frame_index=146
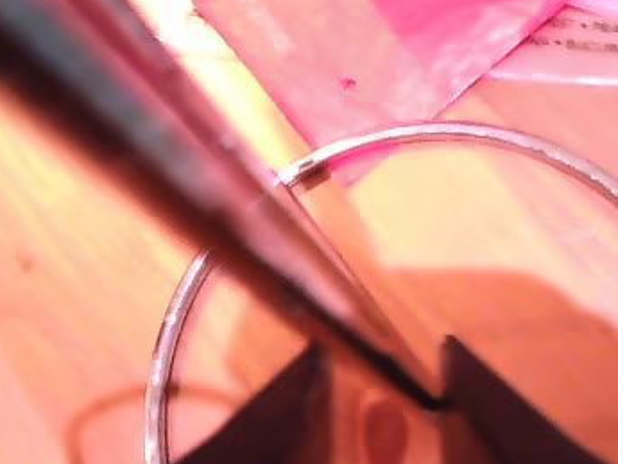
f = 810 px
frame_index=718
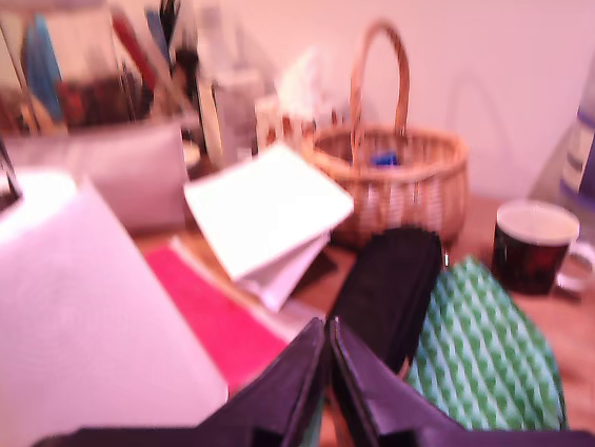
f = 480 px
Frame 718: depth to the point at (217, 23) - 78 centimeters
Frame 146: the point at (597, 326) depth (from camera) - 19 centimeters
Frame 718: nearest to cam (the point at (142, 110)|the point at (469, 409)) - The point at (469, 409)
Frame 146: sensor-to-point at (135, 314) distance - 22 centimeters
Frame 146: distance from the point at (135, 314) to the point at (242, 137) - 6 centimeters
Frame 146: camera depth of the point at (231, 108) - 23 centimeters
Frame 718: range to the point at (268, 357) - 45 centimeters
